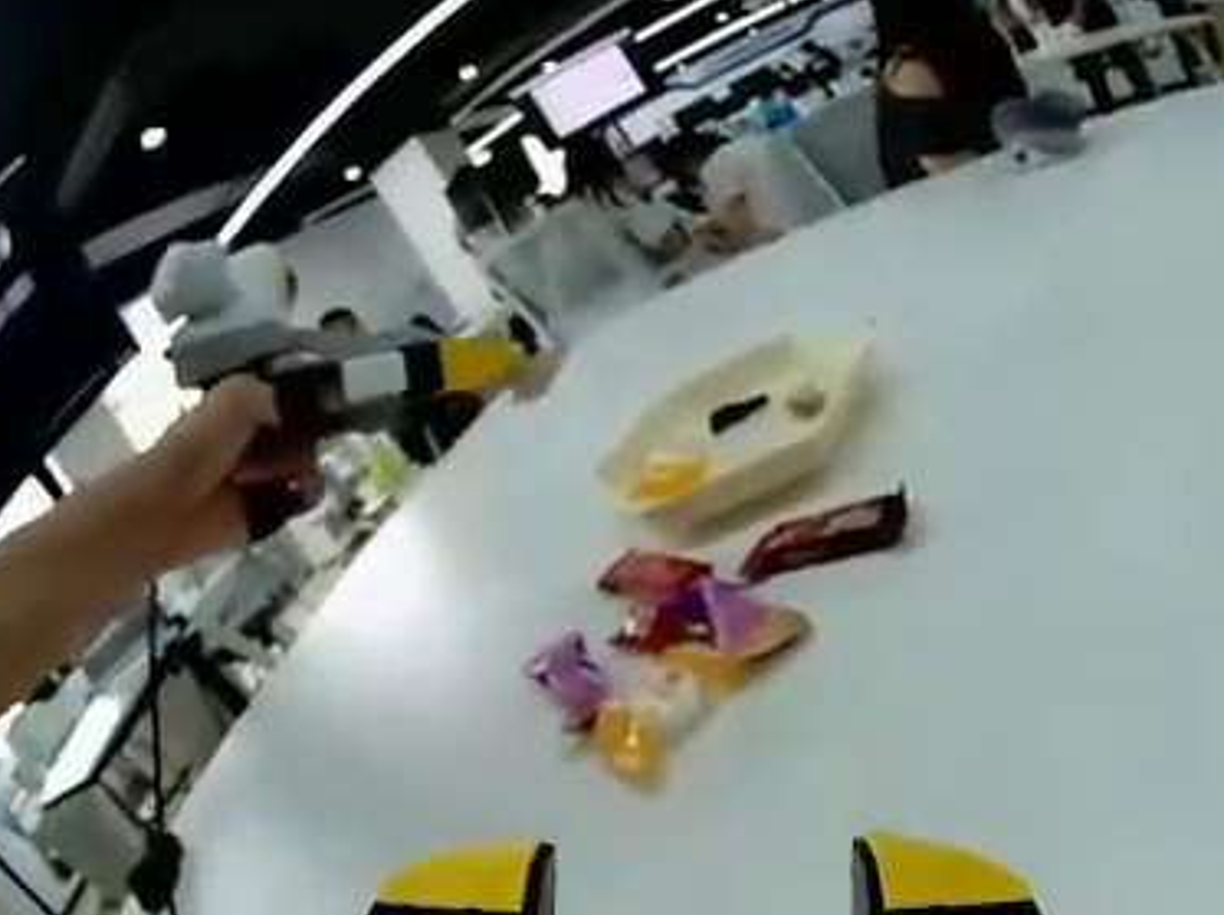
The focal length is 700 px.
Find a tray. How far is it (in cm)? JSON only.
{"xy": [782, 362], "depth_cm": 54.3}
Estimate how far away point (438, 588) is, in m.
0.601
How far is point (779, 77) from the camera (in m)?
4.909
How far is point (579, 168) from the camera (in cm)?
203.2
